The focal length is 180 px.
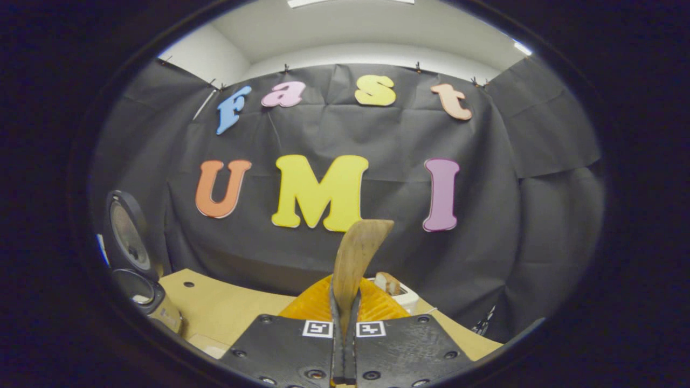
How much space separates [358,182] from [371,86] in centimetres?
59.2

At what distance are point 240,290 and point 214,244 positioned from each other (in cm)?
26.0

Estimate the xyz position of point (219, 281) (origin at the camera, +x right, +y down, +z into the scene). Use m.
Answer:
(-0.592, 0.390, 0.629)

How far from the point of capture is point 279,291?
0.621m

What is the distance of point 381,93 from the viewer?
66.7 centimetres

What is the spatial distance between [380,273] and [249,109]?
3.568 ft

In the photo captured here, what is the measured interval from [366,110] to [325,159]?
31.9 centimetres

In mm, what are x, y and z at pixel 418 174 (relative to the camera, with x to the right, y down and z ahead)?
(286, -152, 618)

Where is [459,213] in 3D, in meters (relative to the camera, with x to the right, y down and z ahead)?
(0.463, 0.013, 0.595)

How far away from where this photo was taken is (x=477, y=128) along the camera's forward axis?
57.3 centimetres

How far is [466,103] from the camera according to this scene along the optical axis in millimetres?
591

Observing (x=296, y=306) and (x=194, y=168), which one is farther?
(x=194, y=168)

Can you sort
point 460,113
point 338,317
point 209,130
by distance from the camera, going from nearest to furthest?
point 338,317 → point 460,113 → point 209,130

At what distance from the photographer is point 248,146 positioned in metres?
0.691

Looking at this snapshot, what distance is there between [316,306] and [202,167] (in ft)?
3.209

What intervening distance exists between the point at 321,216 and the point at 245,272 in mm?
431

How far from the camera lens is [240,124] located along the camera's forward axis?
2.330 feet

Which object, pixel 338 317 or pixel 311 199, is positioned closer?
pixel 338 317

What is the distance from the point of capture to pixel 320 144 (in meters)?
0.666

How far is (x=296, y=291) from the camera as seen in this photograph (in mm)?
614

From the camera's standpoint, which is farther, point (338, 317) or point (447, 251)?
point (447, 251)

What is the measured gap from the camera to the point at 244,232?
0.636m

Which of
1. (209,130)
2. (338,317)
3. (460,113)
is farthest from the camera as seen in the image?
(209,130)
